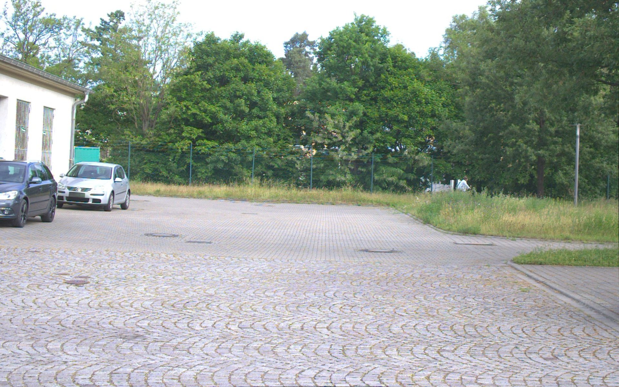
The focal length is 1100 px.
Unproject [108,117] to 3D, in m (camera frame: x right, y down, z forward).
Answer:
(-12.69, -4.54, 70.57)

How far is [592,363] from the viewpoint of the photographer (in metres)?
8.93

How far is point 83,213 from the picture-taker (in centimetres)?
3015

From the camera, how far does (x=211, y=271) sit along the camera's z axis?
15494 millimetres

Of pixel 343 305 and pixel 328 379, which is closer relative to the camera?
pixel 328 379

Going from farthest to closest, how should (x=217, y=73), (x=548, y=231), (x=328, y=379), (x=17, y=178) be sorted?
(x=217, y=73) > (x=548, y=231) > (x=17, y=178) > (x=328, y=379)

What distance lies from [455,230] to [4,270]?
16.1m

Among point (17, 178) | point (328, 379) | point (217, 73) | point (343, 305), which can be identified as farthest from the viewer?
point (217, 73)

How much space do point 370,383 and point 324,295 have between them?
5.20 meters

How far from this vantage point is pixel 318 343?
9.66m

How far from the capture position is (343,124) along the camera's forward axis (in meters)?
66.3

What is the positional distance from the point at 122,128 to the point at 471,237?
4691cm

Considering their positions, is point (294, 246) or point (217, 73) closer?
point (294, 246)

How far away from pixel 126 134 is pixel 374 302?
5705 cm

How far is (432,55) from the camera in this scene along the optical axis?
7135cm

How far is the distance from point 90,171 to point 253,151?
3087 cm

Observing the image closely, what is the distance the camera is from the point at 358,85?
67.6 metres

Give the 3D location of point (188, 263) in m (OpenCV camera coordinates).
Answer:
(-1.76, 1.09, 16.34)

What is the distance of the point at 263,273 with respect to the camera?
50.3 feet

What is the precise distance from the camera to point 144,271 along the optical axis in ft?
49.4

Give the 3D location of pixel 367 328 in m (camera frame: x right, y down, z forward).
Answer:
(0.57, 1.30, 10.37)

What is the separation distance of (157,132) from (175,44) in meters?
5.56

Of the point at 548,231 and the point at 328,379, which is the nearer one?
the point at 328,379
